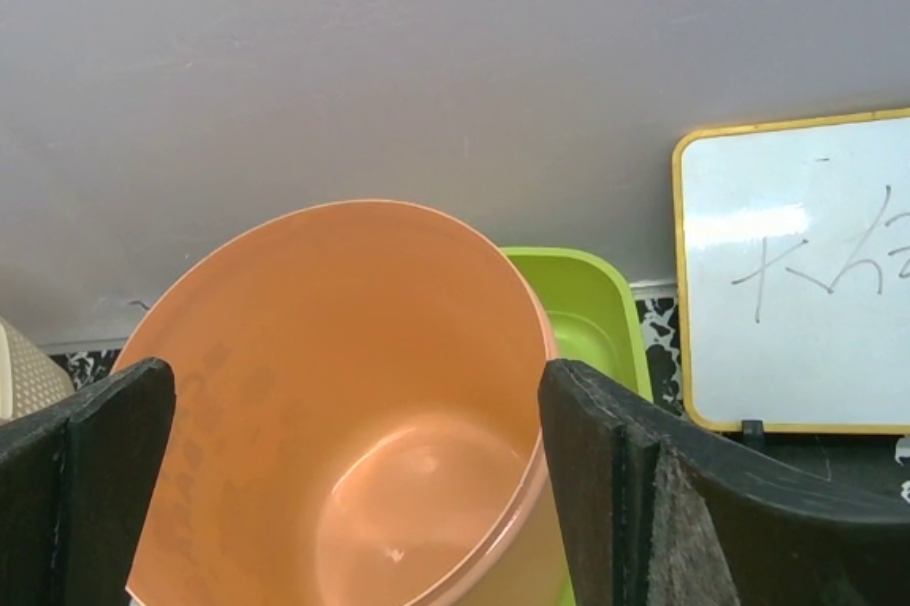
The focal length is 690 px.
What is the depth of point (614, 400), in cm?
11.4
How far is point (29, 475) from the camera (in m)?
0.087
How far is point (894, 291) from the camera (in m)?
0.444
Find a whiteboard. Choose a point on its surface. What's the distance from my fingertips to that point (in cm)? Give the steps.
Where the fingertips would meet: pixel (354, 372), depth ≈ 14.9 cm
Whiteboard: pixel (879, 254), depth ≈ 44.7 cm
Forward = object depth − fingertip depth = 44.7 − 14.9 = 29.8 cm
Right of the fingertips ≈ 32.8 cm
Down from the fingertips ≈ -4.2 cm
Straight-line distance = √(forward² + right² + down²) = √(29.8² + 32.8² + (-4.2)²) = 44.5 cm
